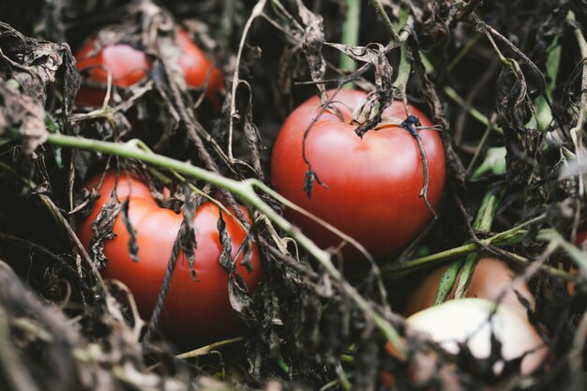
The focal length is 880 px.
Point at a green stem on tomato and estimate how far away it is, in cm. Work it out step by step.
Location: (245, 198)
Endpoints: (14, 136), (405, 344)
Apparent size = √((405 − 14)² + (344 − 136)²) = 443 px
True size ≈ 15.5 cm
Distance = focal length × true size ÷ apparent size = 880 × 15.5 ÷ 443 = 30.8 cm
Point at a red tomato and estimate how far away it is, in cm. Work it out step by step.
Location: (155, 250)
Endpoints: (93, 179), (239, 331)
Apparent size = √((239 − 93)² + (331 − 179)²) = 211 px
True size ≈ 8.6 cm
Distance = focal length × true size ÷ apparent size = 880 × 8.6 ÷ 211 = 35.9 cm
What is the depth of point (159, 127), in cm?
42.8
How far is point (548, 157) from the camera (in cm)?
36.7
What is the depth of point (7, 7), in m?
0.455
